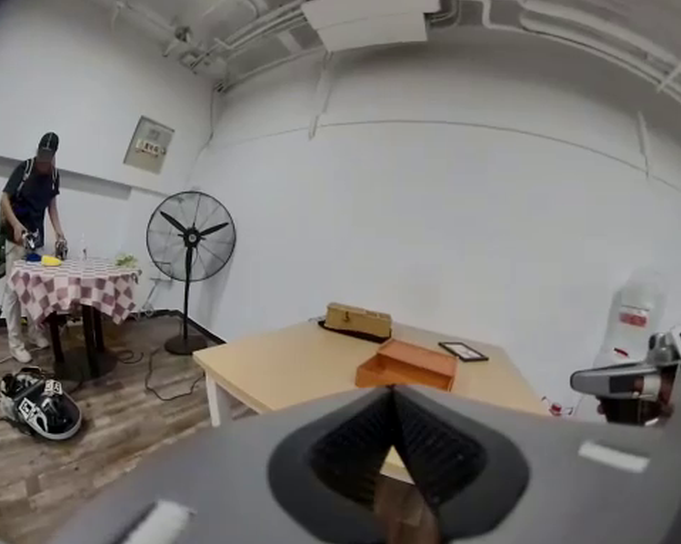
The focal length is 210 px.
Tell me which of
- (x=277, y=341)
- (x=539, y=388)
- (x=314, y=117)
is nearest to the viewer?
(x=277, y=341)

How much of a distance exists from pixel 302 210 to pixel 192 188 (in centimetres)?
194.9

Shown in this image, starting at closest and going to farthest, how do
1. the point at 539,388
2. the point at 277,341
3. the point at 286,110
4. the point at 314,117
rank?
the point at 277,341 < the point at 539,388 < the point at 314,117 < the point at 286,110

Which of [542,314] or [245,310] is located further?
[245,310]

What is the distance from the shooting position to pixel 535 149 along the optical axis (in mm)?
888

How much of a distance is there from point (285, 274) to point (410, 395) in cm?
170.4

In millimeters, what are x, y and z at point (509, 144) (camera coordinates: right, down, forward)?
(1013, -835, 969)

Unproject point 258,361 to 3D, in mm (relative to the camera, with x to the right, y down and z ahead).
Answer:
(-242, 252, 583)

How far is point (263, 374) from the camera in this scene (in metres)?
0.523

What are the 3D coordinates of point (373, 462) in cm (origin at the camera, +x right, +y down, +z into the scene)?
(1.2, 9.2, 8.1)

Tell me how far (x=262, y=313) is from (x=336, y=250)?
886 mm

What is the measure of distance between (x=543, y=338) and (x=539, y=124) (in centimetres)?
139.4

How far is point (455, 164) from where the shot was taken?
3.729 ft

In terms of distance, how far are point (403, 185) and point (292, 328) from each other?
1.084 m

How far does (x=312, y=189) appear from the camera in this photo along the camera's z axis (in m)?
1.637

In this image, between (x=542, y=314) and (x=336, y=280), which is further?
(x=336, y=280)

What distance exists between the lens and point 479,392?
1.654ft

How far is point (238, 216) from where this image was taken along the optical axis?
2042 millimetres

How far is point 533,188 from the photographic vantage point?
90.2cm

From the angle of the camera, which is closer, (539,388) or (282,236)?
(539,388)

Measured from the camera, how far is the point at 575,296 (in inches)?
30.20

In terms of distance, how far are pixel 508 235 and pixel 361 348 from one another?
1.029m

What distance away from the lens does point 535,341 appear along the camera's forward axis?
87.6 centimetres
